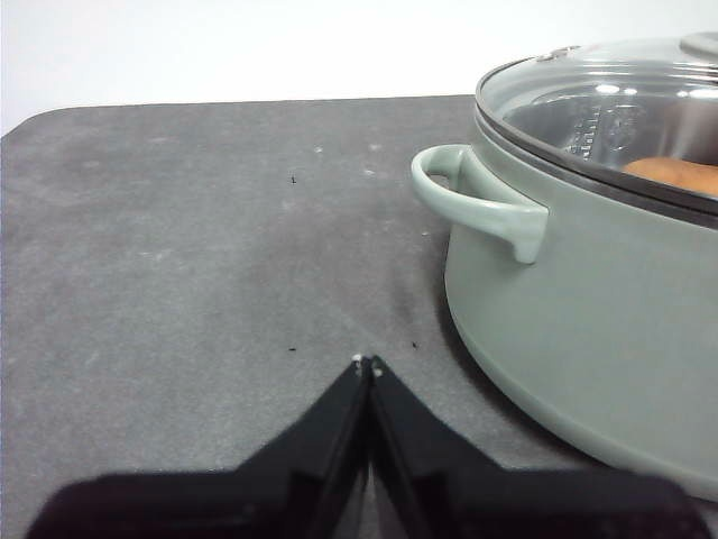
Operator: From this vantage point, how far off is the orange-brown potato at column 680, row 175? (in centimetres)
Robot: Roughly 25.1 cm.
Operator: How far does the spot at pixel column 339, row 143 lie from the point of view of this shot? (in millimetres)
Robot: It's 595 mm away.
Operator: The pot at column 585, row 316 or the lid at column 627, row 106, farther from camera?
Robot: the lid
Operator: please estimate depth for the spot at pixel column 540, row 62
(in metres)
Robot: Estimated at 0.297 m.
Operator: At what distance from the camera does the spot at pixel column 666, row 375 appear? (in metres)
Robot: 0.182 m or so.
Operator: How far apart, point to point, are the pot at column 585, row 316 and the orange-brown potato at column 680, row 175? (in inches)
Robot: Approximately 4.4 in.
